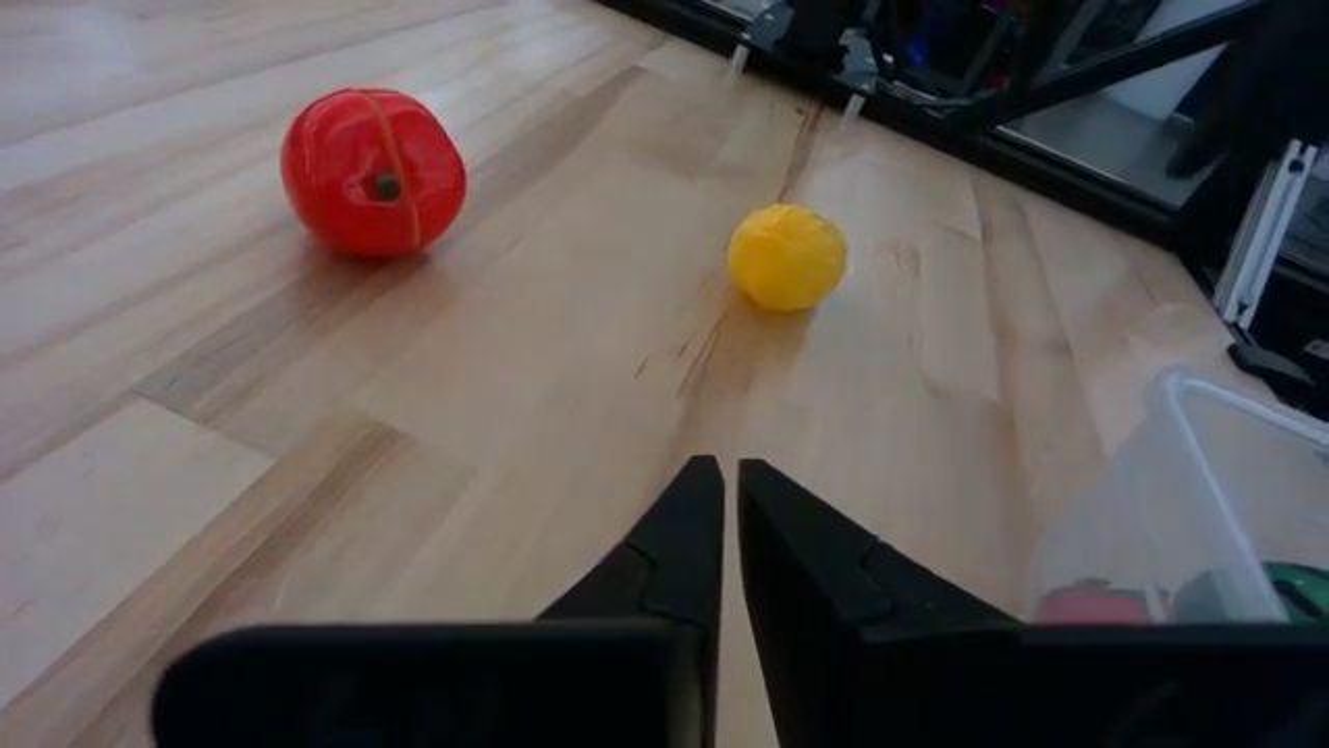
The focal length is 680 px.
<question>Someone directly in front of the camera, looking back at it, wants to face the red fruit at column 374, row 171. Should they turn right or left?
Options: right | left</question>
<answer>right</answer>
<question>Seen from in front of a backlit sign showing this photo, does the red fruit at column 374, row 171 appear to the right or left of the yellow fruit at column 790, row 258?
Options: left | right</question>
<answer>left</answer>
